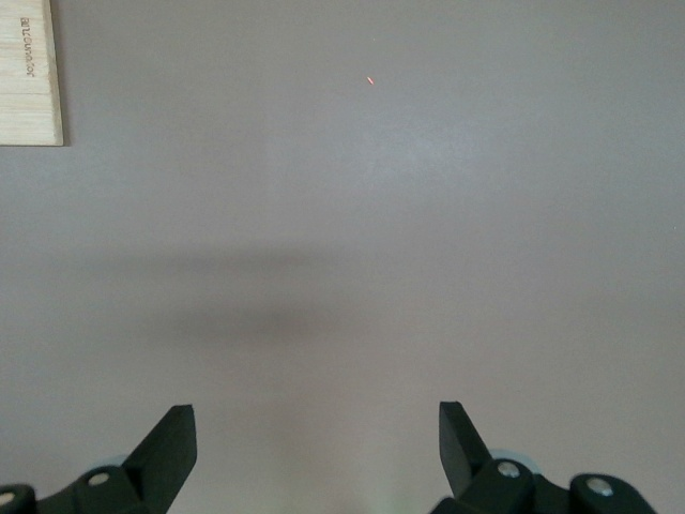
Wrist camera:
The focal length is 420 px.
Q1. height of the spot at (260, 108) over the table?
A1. Its height is 0 mm.

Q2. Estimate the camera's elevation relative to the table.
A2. It's 582 mm up.

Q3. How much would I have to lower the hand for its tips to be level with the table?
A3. I'd estimate 430 mm.

